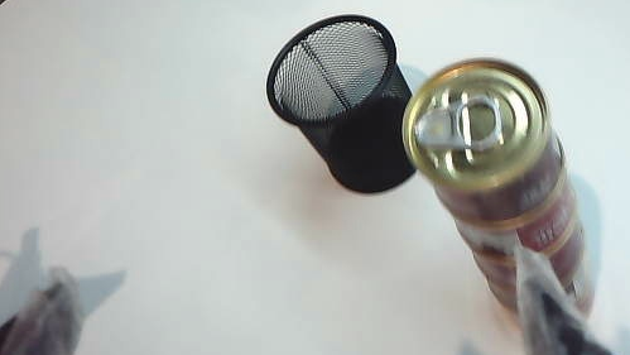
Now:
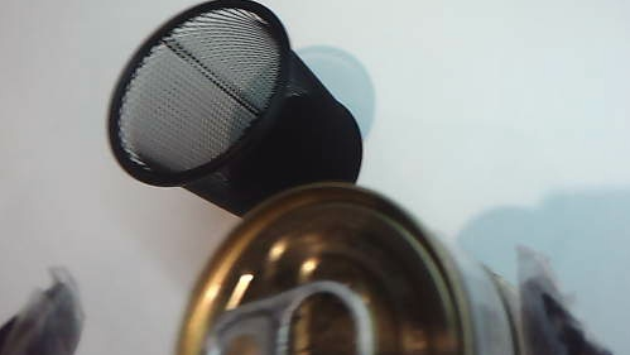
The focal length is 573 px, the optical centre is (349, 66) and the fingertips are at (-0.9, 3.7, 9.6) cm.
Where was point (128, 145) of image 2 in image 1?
[278, 99]
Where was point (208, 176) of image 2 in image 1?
[322, 128]
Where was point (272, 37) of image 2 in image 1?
[382, 45]
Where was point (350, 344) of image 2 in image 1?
[492, 119]
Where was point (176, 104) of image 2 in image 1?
[302, 87]
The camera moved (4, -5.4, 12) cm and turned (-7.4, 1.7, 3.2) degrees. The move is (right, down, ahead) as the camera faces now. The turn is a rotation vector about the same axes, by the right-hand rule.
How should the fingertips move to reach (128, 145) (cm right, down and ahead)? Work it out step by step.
In image 1: (278, 99)
Lens distortion: small
Corrected for the turn = (278, 99) rotated by (7.4, -1.7, -3.2) degrees = (261, 29)
Disparity in x = 261 − 128 = 133 px
Pixels from centre = 261 − 349 = -88 px
Depth = (focal length × move right − pixels from centre × move ahead) / disparity = (573 × 4 − (-88) × 12) / 133 = (2292 − (-1056)) / 133 = 3348 / 133 = 25.2 cm
Right of the camera = (x − centre x) × depth / focal length = (128 − 349) × 25.2 / 573 = -9.7 cm
Down from the camera = (y − centre y) × depth / focal length = (145 − 66) × 25.2 / 573 = 3.5 cm
Offset = (right, down, depth) − fingertips = (-9.7, 3.5, 25.2) − (-0.9, 3.7, 9.6) = (-8.8, -0.2, 15.6) cm
Would the fingertips close on that exact spot? no
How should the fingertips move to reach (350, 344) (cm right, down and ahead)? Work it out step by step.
In image 1: (492, 119)
Lens distortion: small
Corrected for the turn = (492, 119) rotated by (7.4, -1.7, -3.2) degrees = (474, 37)
Disparity in y = 37 − 344 = -307 px
Pixels from centre = 37 − 66 = -29 px
Depth = (focal length × move down − pixels from centre × move ahead) / disparity = (573 × (-5.4) − (-29) × 12) / (-307) = (-3094.2 − (-348)) / (-307) = -2746.2 / (-307) = 8.9 cm
Right of the camera = (x − centre x) × depth / focal length = (350 − 349) × 8.9 / 573 = 0.0 cm
Down from the camera = (y − centre y) × depth / focal length = (344 − 66) × 8.9 / 573 = 4.3 cm
Offset = (right, down, depth) − fingertips = (0.0, 4.3, 8.9) − (-0.9, 3.7, 9.6) = (0.9, 0.6, -0.7) cm
Would the fingertips close on that exact spot? yes
